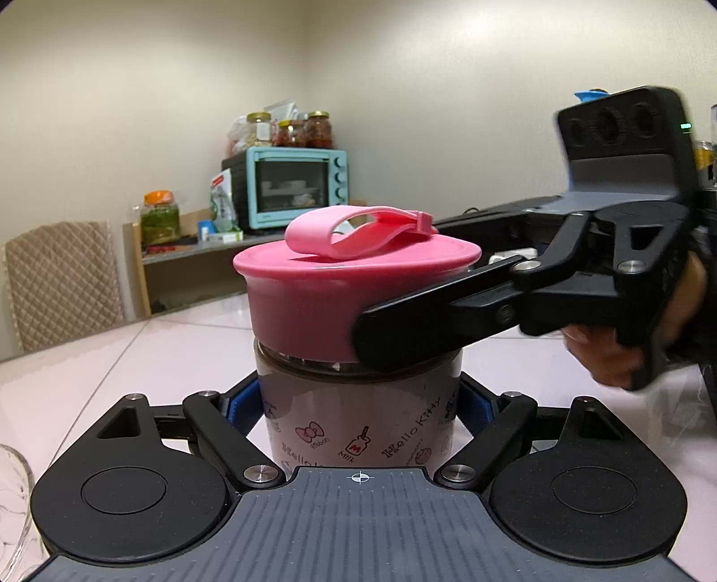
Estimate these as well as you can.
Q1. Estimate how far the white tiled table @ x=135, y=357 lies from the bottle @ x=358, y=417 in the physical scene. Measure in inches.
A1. Close to 14 in.

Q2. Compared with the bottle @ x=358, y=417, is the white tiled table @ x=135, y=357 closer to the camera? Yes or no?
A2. No

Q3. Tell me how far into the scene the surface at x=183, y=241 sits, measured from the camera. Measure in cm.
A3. Around 98 cm.

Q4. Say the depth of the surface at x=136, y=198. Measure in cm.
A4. Approximately 97 cm.

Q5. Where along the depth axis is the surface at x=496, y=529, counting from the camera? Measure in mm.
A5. Roughly 44 mm.

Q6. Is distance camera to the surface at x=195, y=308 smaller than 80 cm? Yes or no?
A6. Yes

